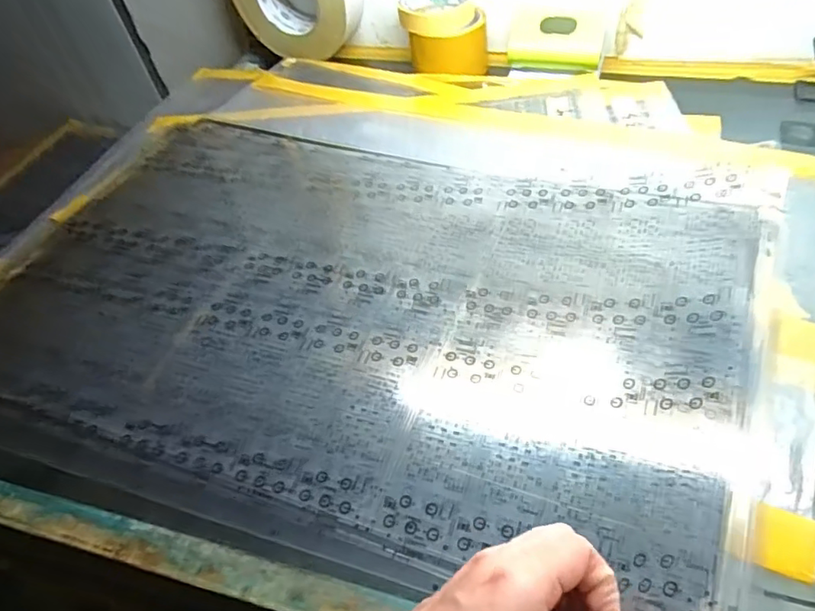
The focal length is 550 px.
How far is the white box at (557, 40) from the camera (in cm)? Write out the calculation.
Endpoints: (507, 36), (606, 43)
Actual span ~ 10.7 cm
Span in the image = sqrt((606 - 507)**2 + (43 - 36)**2) = 99 px
Depth = focal length * actual span / span in the image = 550 * 10.7 / 99 = 59.4 cm
